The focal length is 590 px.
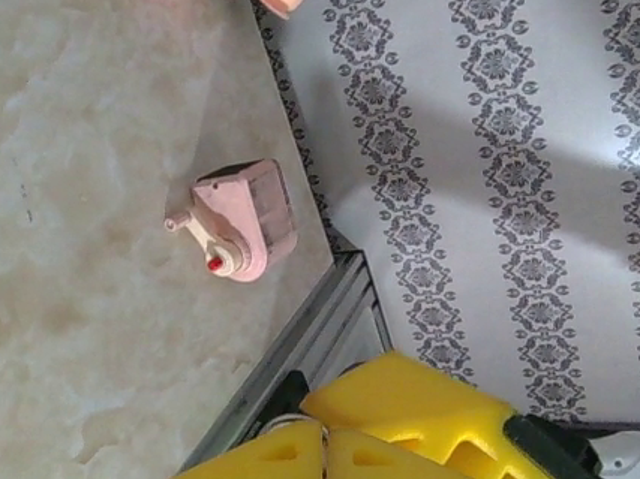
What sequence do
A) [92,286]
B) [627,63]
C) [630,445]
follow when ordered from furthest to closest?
[627,63] > [630,445] > [92,286]

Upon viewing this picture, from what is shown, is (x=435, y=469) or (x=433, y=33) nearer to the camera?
(x=435, y=469)

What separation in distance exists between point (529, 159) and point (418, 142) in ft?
0.39

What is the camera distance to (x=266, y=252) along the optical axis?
462mm

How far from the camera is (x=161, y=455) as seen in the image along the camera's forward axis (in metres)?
0.42

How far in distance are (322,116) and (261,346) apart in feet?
0.94

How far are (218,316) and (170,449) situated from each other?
4.37 inches

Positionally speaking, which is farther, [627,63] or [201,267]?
[627,63]

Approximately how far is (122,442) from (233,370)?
127 millimetres

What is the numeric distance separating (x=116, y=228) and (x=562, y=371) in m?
0.57

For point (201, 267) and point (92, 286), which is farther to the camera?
point (201, 267)

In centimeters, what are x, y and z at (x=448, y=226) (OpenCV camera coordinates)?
(15.0, -1.5, 68.7)

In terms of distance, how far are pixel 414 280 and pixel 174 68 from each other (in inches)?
15.92

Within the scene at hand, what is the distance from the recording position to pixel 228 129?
52.5 cm

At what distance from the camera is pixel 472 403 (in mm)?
122

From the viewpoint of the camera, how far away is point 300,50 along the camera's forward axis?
0.66 m

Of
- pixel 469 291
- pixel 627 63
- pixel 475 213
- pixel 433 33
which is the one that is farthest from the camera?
pixel 469 291

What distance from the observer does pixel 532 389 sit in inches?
29.45

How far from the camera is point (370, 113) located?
26.00 inches

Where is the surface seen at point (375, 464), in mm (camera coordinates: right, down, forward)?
(7, 30, 78)

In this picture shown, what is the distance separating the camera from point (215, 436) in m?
0.47

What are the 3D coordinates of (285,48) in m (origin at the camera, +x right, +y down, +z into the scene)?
(-0.039, -0.215, 0.665)

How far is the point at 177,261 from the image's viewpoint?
0.45m
